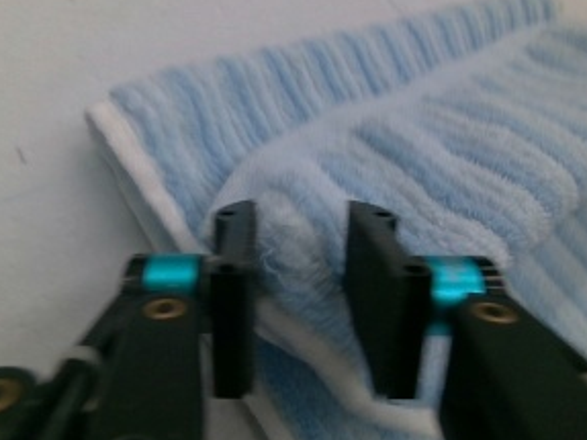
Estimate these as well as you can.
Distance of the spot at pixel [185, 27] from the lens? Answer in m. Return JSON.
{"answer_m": 0.169}
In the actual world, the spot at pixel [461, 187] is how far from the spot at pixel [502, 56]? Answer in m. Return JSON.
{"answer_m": 0.124}
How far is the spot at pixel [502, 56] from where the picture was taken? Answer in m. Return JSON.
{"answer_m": 0.232}
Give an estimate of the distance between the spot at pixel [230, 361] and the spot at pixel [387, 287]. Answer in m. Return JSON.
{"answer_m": 0.030}
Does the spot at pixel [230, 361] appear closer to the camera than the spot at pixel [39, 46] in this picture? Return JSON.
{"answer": true}
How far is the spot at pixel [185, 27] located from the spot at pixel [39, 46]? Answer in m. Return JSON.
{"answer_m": 0.054}
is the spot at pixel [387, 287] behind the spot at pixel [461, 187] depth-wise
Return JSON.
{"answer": false}
